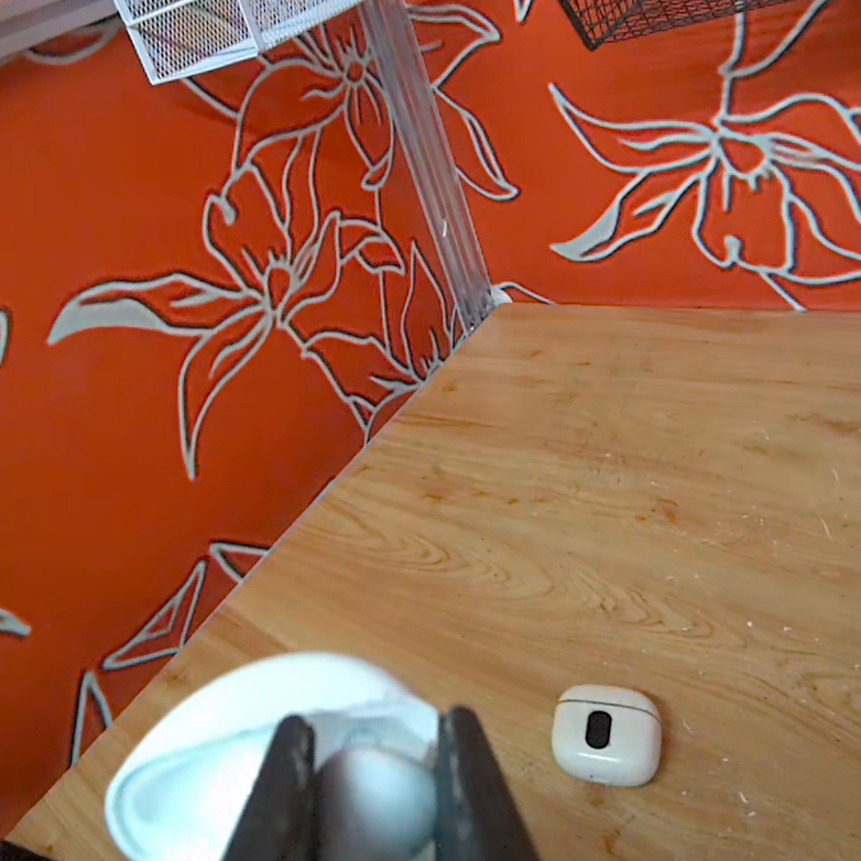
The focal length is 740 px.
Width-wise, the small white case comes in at 52 millimeters.
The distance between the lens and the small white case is 373 millimeters.
